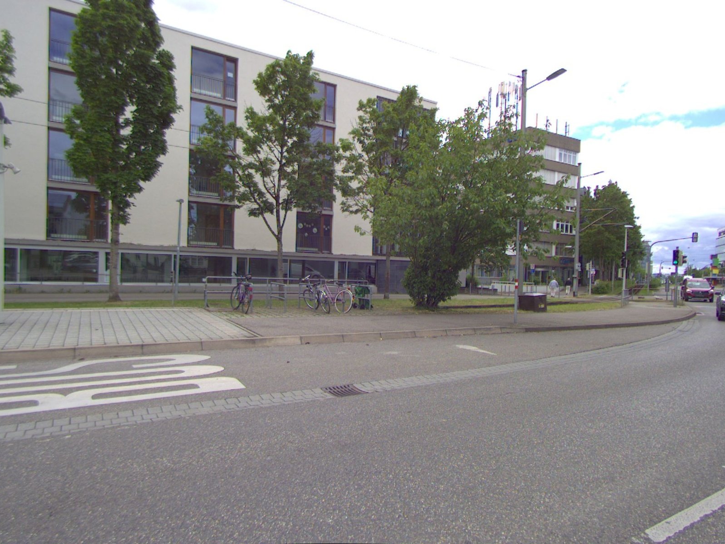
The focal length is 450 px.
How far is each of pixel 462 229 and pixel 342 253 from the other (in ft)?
44.8

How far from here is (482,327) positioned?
39.4 feet

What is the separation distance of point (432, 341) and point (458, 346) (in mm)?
595

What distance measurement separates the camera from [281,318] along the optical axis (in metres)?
11.0

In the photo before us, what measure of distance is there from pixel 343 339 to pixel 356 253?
19156 mm

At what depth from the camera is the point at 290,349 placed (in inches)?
321

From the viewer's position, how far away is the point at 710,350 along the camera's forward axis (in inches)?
408

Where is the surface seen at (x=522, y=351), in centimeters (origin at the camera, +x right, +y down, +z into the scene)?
(326, 156, 930)

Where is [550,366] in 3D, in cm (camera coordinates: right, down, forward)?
(331, 159, 807)

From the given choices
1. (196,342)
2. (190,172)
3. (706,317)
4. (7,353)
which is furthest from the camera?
(190,172)

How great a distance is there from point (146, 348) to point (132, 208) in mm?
17584

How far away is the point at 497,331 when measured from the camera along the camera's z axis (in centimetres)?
1191

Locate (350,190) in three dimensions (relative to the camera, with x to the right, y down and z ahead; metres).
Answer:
(-0.65, -4.26, 24.28)

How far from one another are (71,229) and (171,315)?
1703 cm

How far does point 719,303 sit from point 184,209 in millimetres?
25330

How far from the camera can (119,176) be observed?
51.3ft

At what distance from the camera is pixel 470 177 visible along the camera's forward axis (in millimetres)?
14396

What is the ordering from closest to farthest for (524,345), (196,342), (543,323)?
(196,342), (524,345), (543,323)

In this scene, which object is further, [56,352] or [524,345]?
[524,345]

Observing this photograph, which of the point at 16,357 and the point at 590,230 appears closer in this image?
the point at 16,357

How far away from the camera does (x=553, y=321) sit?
45.3ft

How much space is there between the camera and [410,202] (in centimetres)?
1286

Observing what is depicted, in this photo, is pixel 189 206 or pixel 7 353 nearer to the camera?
pixel 7 353
